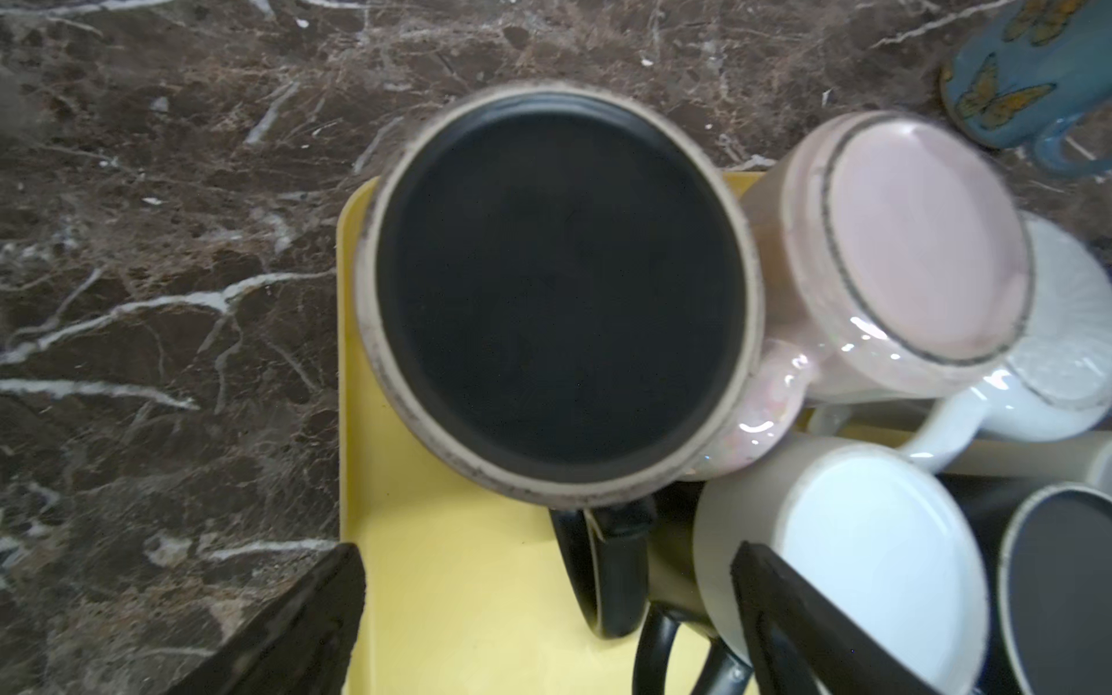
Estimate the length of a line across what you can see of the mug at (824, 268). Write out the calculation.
True size ≈ 7.0 cm
Opposite edges: (785, 157), (871, 400)
Size in pixels = √((871 − 785)² + (400 − 157)²) = 258 px
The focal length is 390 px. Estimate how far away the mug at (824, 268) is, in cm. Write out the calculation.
Distance = focal length × true size ÷ size in pixels = 390 × 7.0 ÷ 258 = 10.6 cm
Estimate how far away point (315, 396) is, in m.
0.184
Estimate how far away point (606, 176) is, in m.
0.102
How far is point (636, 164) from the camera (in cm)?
10.3
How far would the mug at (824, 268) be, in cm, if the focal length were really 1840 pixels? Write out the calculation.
Distance = focal length × true size ÷ size in pixels = 1840 × 7.0 ÷ 258 = 49.9 cm
